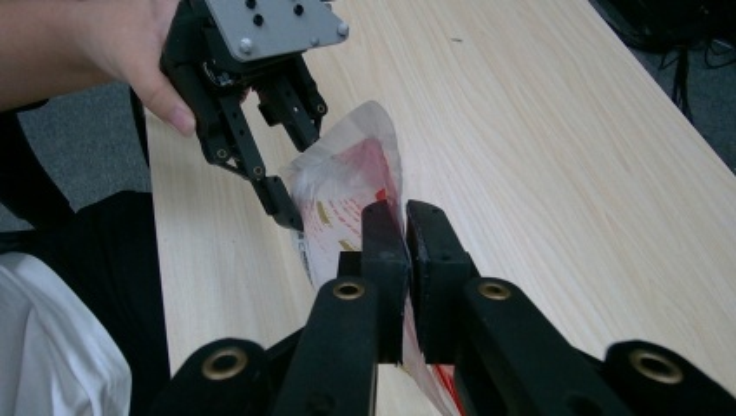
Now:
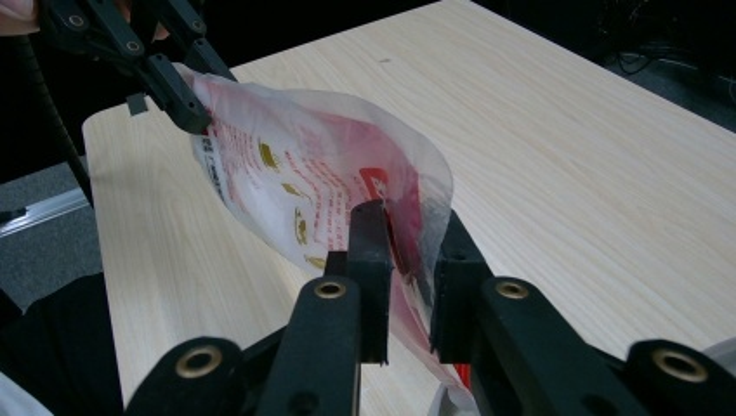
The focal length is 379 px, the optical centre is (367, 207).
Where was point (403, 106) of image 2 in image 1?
[462, 105]
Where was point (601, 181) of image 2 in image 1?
[626, 243]
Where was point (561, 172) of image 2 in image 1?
[592, 224]
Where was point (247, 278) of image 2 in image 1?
[281, 259]
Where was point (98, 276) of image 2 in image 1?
[140, 196]
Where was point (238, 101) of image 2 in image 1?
[322, 179]
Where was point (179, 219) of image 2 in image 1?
[226, 180]
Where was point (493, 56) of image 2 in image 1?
[570, 64]
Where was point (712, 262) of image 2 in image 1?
[693, 352]
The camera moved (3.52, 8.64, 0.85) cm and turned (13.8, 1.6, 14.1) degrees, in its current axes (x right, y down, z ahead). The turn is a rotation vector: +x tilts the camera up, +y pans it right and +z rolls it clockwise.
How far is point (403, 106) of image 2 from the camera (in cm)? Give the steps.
In image 1: (462, 105)
Lens distortion: small
Corrected for the turn = (462, 105) rotated by (-13.8, -1.6, -14.1) degrees = (432, 180)
Parallax in y = 180 − 106 = 74 px
Pixels from centre = 180 − 207 = -27 px
Depth = (focal length × move down − pixels from centre × move ahead) ÷ parallax = (379 × 8.64 − (-27) × 0.85) ÷ 74 = (3274.56 − (-22.95)) ÷ 74 = 3297.51 ÷ 74 = 44.6 cm
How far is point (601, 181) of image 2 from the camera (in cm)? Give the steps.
In image 1: (626, 243)
Lens distortion: small
Corrected for the turn = (626, 243) rotated by (-13.8, -1.6, -14.1) degrees = (631, 271)
Parallax in y = 271 − 181 = 90 px
Pixels from centre = 271 − 207 = 64 px
Depth = (focal length × move down − pixels from centre × move ahead) ÷ parallax = (379 × 8.64 − 64 × 0.85) ÷ 90 = (3274.56 − 54.4) ÷ 90 = 3220.16 ÷ 90 = 35.8 cm
